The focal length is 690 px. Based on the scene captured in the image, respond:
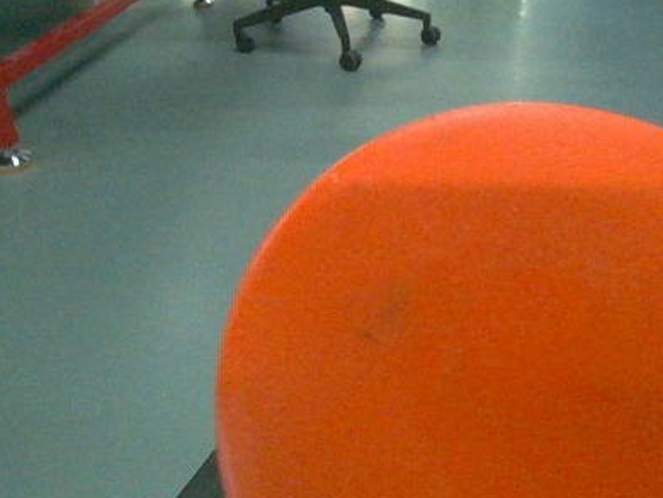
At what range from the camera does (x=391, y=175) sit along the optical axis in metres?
0.08

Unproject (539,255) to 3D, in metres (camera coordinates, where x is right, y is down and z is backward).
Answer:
(0.022, 0.001, -0.069)

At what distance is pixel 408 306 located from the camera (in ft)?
0.23

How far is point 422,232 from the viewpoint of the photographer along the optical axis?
0.239 ft

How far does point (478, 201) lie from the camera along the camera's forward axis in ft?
0.24

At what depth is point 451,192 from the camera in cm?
7.4

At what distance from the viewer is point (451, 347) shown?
2.66 inches

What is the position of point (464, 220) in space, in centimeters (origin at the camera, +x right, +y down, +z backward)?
(1.4, -0.3, -7.2)

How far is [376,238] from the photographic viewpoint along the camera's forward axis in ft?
0.24

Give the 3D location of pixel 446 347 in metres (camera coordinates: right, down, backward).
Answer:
(0.011, 0.010, -0.068)

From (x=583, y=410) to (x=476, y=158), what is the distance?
0.098ft

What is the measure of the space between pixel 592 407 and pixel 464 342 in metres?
0.01

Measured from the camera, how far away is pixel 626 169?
7.3 centimetres

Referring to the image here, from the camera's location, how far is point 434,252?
0.235ft
